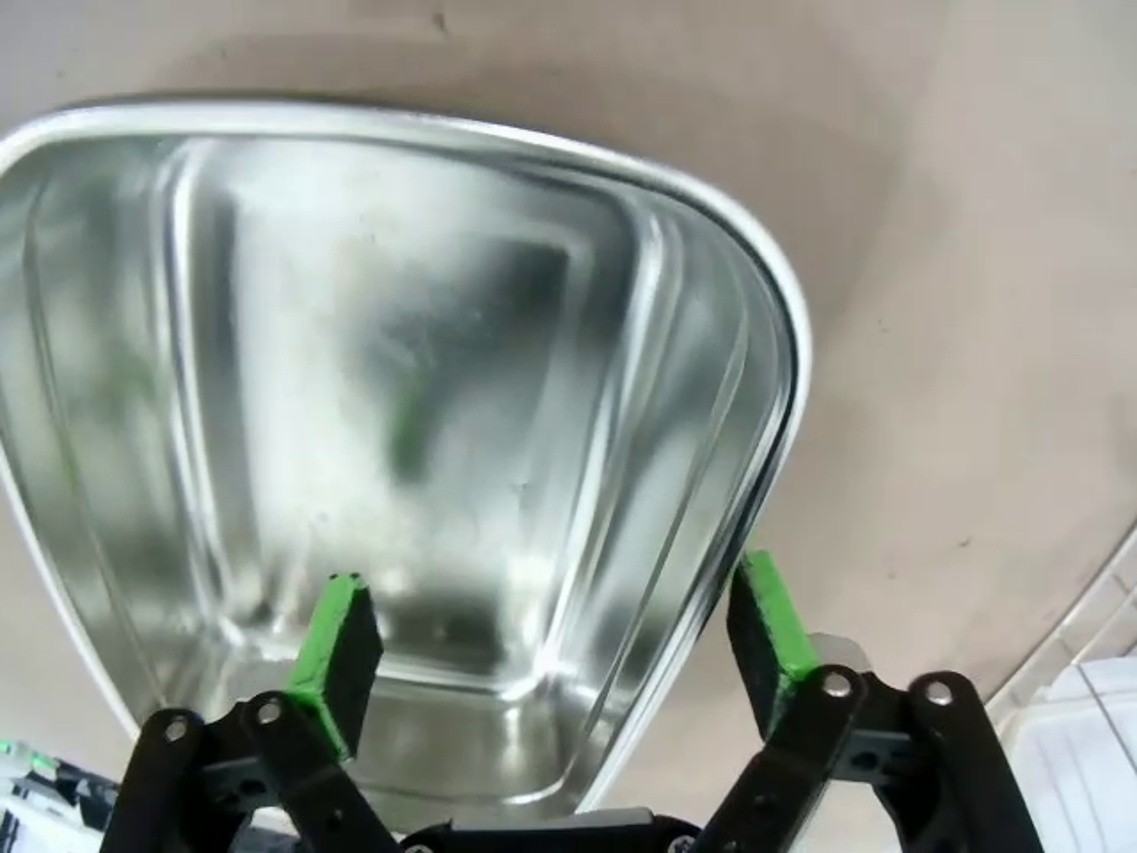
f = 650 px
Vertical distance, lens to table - 12.3 cm
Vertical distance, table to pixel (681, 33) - 0.0 cm
